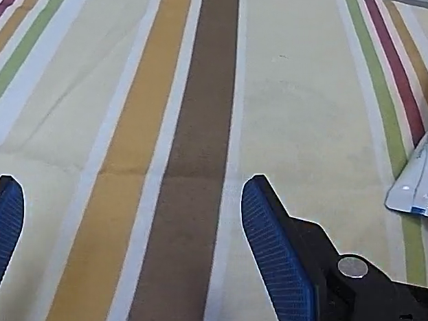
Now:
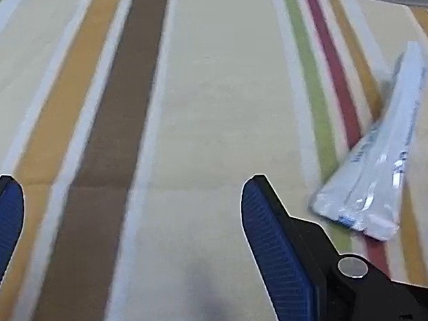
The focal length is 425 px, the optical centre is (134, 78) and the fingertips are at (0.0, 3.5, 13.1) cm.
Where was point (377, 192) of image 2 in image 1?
out of view
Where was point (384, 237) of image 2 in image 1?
out of view
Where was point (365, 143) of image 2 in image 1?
[425, 140]
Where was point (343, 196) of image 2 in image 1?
[412, 189]
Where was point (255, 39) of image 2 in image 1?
[325, 41]
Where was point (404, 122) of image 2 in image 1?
out of view
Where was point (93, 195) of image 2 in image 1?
[184, 185]
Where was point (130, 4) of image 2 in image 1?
[201, 1]
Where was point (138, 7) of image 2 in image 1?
[209, 4]
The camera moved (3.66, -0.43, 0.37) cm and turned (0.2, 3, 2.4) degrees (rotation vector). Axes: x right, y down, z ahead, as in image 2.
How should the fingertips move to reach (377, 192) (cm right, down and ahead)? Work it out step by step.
In image 1: out of view, so can't triangulate
Depth ≈ 17.1 cm
Right of the camera ≈ 11.4 cm
Down from the camera ≈ 5.3 cm
From the fingertips = (right, down, depth) - fingertips = (11.4, 5.3, 17.1) - (0.0, 3.5, 13.1) = (11.4, 1.8, 4.0) cm
Between the fingers? no
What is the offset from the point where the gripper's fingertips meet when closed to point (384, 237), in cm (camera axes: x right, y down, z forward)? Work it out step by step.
In image 1: out of view, so can't triangulate
Depth ≈ 16.6 cm
Right of the camera ≈ 11.9 cm
Down from the camera ≈ 7.6 cm
From the fingertips = (right, down, depth) - fingertips = (11.9, 7.6, 16.6) - (0.0, 3.5, 13.1) = (11.9, 4.1, 3.5) cm
Between the fingers? no
